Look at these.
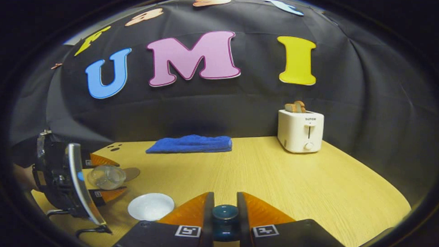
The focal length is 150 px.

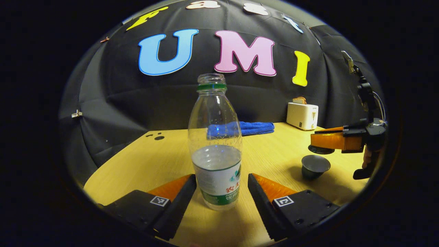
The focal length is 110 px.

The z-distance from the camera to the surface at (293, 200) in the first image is 9 in.
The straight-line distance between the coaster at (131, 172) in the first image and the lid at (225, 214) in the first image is 17 in.
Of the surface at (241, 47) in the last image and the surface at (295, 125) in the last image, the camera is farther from the surface at (295, 125) in the last image.
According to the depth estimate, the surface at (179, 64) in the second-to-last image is 22 in from the camera.
